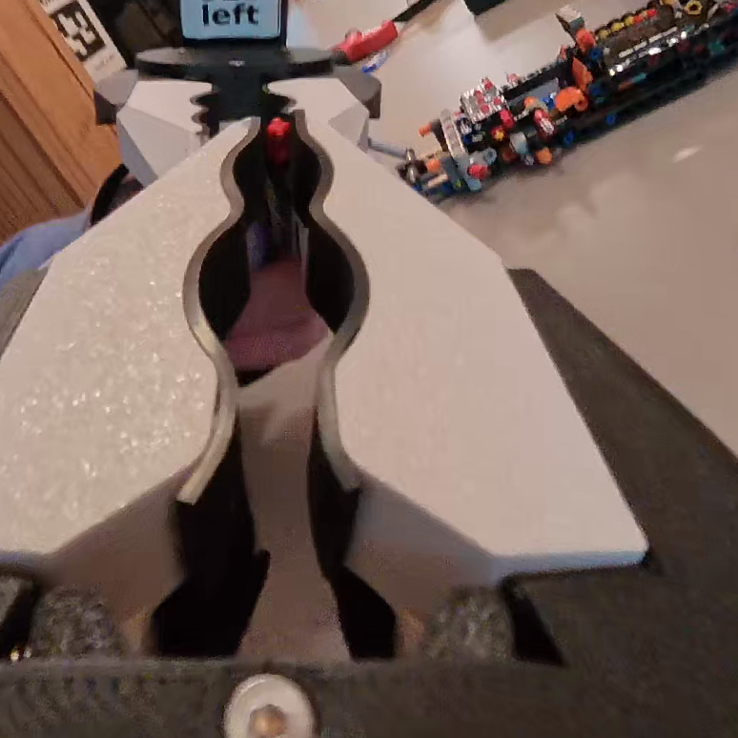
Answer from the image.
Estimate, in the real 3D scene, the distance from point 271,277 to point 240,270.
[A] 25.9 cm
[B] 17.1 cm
B
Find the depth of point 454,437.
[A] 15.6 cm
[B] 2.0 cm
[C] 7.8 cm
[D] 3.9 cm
C
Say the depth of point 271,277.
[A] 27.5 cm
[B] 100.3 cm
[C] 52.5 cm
A
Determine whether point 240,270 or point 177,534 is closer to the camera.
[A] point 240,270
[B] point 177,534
B
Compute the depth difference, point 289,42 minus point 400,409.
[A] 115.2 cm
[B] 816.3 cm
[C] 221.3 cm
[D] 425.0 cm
A
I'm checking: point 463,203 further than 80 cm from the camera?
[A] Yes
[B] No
B
